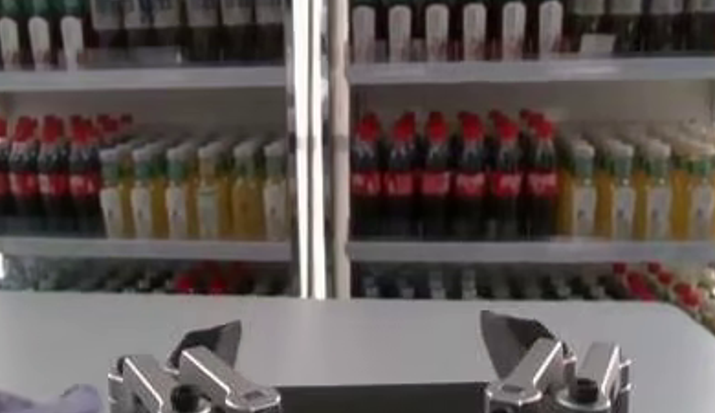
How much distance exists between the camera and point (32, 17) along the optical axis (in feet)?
4.140

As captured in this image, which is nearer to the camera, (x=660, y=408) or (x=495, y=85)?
(x=660, y=408)

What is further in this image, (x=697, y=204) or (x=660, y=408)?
(x=697, y=204)

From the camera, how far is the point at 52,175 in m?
1.295

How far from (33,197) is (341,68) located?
0.733m

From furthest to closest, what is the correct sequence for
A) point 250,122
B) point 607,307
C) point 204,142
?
point 250,122 > point 204,142 > point 607,307

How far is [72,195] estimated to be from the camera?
1.304 metres

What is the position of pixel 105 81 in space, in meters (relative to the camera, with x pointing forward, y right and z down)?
(1.238, -0.518, -0.256)

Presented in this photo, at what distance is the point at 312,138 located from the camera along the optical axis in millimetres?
1111

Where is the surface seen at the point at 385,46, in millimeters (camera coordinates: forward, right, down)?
(1228, 57, -322)

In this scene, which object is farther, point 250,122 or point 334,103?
point 250,122

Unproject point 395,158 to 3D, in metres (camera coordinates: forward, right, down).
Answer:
(1.224, 0.075, -0.096)

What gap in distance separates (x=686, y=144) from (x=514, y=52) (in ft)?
1.257

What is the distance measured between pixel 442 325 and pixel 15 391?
1.380ft

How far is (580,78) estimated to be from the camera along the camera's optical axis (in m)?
1.154

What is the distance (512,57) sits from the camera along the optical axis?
119.5 cm

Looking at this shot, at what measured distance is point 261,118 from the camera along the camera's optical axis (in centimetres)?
154.8

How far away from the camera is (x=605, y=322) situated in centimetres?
66.7

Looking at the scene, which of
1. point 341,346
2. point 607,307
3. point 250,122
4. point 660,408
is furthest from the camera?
point 250,122

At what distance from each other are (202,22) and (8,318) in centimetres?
75.2

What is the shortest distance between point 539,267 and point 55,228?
1.100 meters

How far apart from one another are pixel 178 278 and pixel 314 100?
0.583 meters

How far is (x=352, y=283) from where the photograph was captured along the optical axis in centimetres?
141.1
